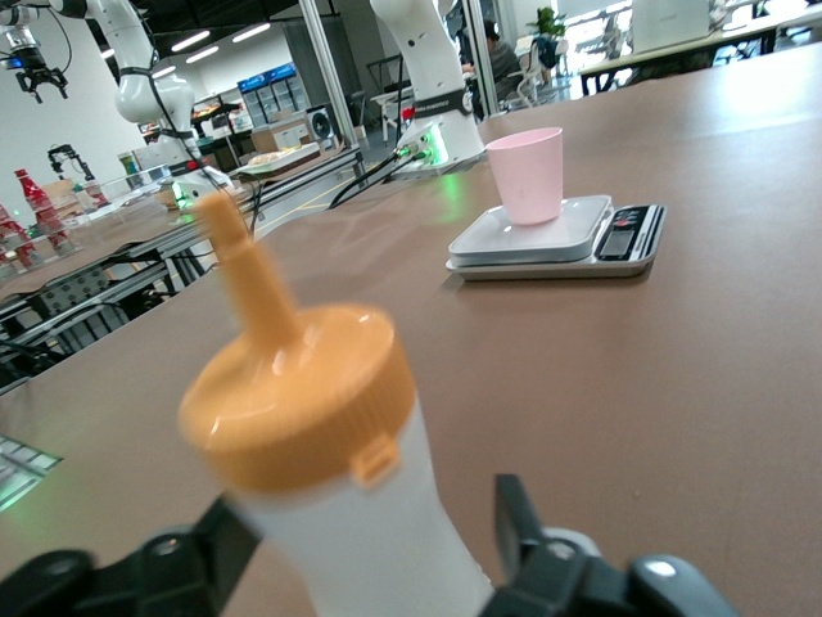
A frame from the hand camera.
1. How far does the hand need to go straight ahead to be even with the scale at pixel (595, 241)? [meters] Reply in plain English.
Projected onto the approach axis, the distance from the fingertips to the scale at pixel (595, 241) comes to 0.313 meters.
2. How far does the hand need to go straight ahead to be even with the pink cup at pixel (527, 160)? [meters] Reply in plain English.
Projected onto the approach axis, the distance from the fingertips to the pink cup at pixel (527, 160) comes to 0.325 meters.
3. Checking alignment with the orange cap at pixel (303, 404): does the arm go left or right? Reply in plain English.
The orange cap at pixel (303, 404) is positioned to the gripper's left.
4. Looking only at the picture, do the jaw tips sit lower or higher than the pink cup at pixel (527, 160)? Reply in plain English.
In the picture, the jaw tips appear lower than the pink cup at pixel (527, 160).
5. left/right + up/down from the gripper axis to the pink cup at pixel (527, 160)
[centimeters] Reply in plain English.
To center the pink cup at pixel (527, 160) on the tool axis, the gripper moves 12.1 centimeters to the right and 16.5 centimeters up.
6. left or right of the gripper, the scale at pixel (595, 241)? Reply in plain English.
Relative to the gripper, the scale at pixel (595, 241) is on the right.
